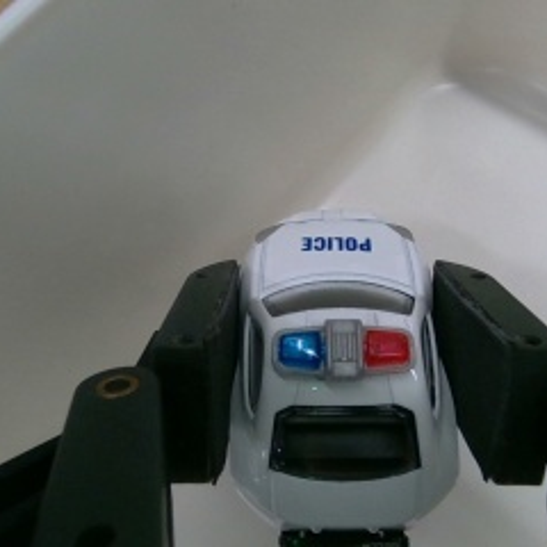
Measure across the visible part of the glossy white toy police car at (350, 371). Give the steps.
True span ≈ 3.7 cm
Edges: (238, 371), (443, 371)
Apparent span = 443 - 238 = 205 px
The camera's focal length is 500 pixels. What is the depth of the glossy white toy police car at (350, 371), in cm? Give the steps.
Distance from the camera = focal length · true span / apparent span = 500 · 3.7 / 205 = 9.0 cm
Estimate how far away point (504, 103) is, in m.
0.149
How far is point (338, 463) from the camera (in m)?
0.081
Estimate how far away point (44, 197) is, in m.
0.083
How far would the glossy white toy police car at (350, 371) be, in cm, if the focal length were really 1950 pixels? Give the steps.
Distance from the camera = focal length · true span / apparent span = 1950 · 3.7 / 205 = 35.2 cm
